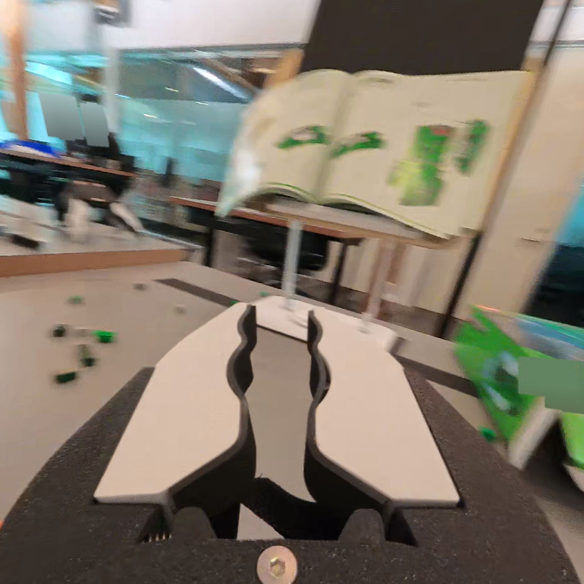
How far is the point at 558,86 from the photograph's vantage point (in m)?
3.120

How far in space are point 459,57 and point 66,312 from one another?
557mm

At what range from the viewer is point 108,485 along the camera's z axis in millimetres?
59

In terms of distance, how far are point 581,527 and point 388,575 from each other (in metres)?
0.275

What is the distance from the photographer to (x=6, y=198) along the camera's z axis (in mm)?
1059

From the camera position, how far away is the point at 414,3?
476 mm

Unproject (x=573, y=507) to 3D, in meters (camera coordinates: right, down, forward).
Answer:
(0.202, 0.157, 0.232)

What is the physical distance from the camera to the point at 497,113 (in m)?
0.419

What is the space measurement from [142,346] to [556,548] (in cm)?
36.2

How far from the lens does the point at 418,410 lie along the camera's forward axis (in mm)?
79

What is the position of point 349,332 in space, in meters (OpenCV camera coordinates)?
(0.018, 0.014, 0.109)

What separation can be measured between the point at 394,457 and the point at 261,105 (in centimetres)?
56.4

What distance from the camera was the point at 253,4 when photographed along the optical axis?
4.198 meters

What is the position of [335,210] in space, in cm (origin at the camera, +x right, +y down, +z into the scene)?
(5.4, -10.0, 45.5)

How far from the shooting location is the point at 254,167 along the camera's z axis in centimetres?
47.7

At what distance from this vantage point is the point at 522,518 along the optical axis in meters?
0.056

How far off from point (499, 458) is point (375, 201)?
0.382 m
